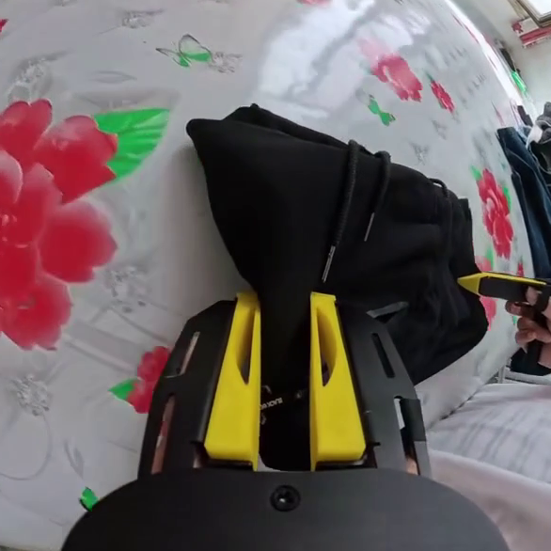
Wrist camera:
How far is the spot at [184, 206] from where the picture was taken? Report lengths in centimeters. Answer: Around 20.6 cm.
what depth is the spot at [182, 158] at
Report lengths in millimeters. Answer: It's roughly 208 mm from the lens.
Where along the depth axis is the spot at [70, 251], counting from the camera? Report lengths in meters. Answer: It's roughly 0.166 m from the lens.
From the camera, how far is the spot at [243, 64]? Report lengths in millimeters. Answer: 241 mm from the camera.
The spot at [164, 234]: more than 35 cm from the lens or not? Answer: no
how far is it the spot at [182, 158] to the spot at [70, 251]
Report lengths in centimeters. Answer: Around 11.7 cm.
